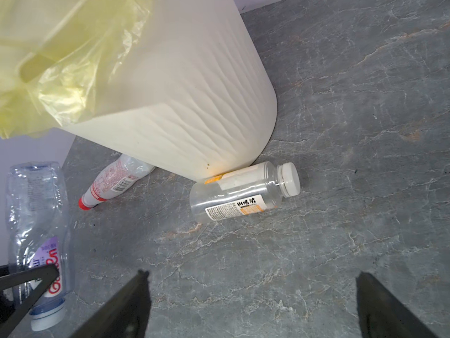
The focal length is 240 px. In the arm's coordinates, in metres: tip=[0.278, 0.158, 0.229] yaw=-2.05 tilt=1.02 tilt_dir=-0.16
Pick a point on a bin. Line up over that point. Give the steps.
Bin: at (188, 99)
Where the gripper would land: (337, 283)
Error right in the picture ≈ -0.085 m
Error up in the picture ≈ 0.145 m
Picture right, in the arm's axes = (cos(yaw), sin(yaw)) = (cos(-2.05), sin(-2.05)) = (-0.461, -0.887)
Picture up, in the arm's axes = (-sin(yaw), cos(yaw)) = (0.887, -0.461)
Move = error right × picture right + error up × picture up = -0.085 × (-0.461, -0.887) + 0.145 × (0.887, -0.461) = (0.168, 0.009) m
New position = tip + move = (0.278, 0.158) + (0.168, 0.009) = (0.446, 0.167) m
Length of the move = √(0.168² + 0.009²) = 0.168 m
Lined up already (within 0.02 m)? 0.168 ≥ 0.02, so no
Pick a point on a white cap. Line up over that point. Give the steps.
White cap: at (290, 180)
Where the gripper would land: (337, 283)
Error right in the picture ≈ -0.030 m
Error up in the picture ≈ 0.104 m
Picture right, in the arm's axes = (cos(yaw), sin(yaw)) = (cos(-2.05), sin(-2.05)) = (-0.461, -0.887)
Picture up, in the arm's axes = (-sin(yaw), cos(yaw)) = (0.887, -0.461)
Move = error right × picture right + error up × picture up = -0.030 × (-0.461, -0.887) + 0.104 × (0.887, -0.461) = (0.106, -0.021) m
New position = tip + move = (0.278, 0.158) + (0.106, -0.021) = (0.384, 0.137) m
Length of the move = √(0.106² + (-0.021)²) = 0.108 m
Lined up already (within 0.02 m)? 0.108 ≥ 0.02, so no
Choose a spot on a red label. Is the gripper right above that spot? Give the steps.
Red label: at (118, 181)
Where the gripper would land: (337, 283)
Error right in the picture ≈ -0.352 m
Error up in the picture ≈ 0.155 m
Picture right, in the arm's axes = (cos(yaw), sin(yaw)) = (cos(-2.05), sin(-2.05)) = (-0.461, -0.887)
Picture up, in the arm's axes = (-sin(yaw), cos(yaw)) = (0.887, -0.461)
Move = error right × picture right + error up × picture up = -0.352 × (-0.461, -0.887) + 0.155 × (0.887, -0.461) = (0.300, 0.241) m
New position = tip + move = (0.278, 0.158) + (0.300, 0.241) = (0.578, 0.399) m
Length of the move = √(0.300² + 0.241²) = 0.385 m
Lined up (within 0.02 m)? 0.385 ≥ 0.02, so no
